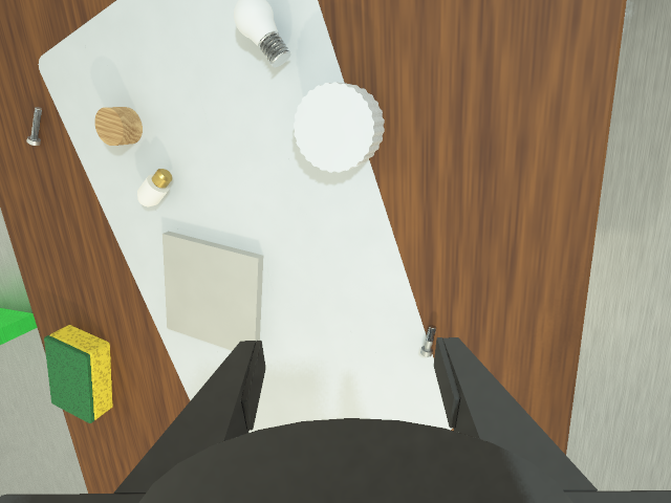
how far past the cap @ (338,126) is the tile @ (212,290), depth-wise
A. 11.0cm B. 3.5cm C. 6.2cm
Answer: A.
how far past the bolt @ (429,342) is point (139,437), depth-wise
A. 10.5cm B. 19.6cm
Answer: B.
how far past point (190,422) is the bulb @ (261,29), depth-wise
A. 9.5cm B. 4.6cm C. 19.6cm D. 2.2cm
Answer: C.
how far past the cylinder @ (118,126) is the sponge @ (79,372), depth-wise
A. 18.8cm B. 11.4cm
Answer: B.
